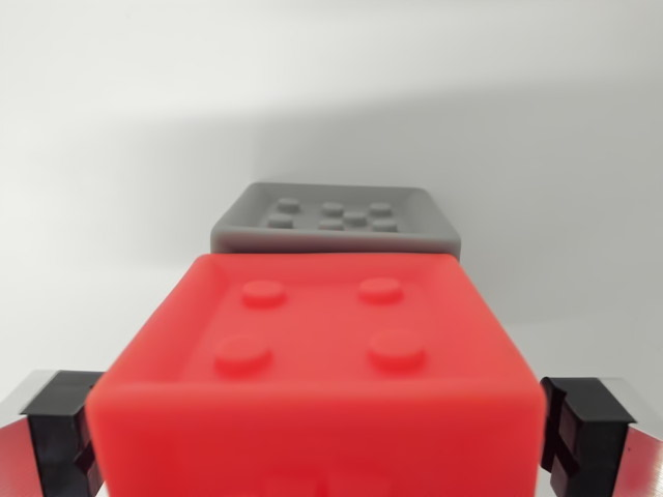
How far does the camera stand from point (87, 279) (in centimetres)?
17.1

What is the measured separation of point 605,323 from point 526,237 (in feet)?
0.136

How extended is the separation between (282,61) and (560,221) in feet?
0.321

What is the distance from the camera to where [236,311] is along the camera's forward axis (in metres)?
0.083

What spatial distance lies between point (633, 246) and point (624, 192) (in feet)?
0.061

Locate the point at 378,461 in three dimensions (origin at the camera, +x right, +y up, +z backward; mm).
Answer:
(5, -26, -64)

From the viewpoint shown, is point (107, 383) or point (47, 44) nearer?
point (107, 383)

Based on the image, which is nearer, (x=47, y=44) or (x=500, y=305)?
(x=47, y=44)

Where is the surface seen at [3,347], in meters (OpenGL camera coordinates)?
(-0.114, -0.033, -0.179)

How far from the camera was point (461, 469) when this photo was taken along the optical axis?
2.55 inches

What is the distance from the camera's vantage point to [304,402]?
6.2 cm

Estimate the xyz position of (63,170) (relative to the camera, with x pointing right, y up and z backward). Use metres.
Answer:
(-0.084, 0.024, -0.161)

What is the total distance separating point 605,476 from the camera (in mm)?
92

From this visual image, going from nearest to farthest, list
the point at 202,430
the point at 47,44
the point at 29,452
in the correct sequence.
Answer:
the point at 202,430 → the point at 29,452 → the point at 47,44

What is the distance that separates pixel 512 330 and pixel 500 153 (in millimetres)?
60

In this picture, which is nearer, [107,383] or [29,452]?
[107,383]

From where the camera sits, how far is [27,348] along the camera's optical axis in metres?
0.179

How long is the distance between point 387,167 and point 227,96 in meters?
0.052

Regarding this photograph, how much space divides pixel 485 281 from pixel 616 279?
4.2 cm

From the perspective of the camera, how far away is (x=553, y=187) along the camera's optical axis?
162mm

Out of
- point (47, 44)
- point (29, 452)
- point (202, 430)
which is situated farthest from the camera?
point (47, 44)

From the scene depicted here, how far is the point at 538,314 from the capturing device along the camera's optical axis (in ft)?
0.573

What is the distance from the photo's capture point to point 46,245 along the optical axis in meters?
0.168
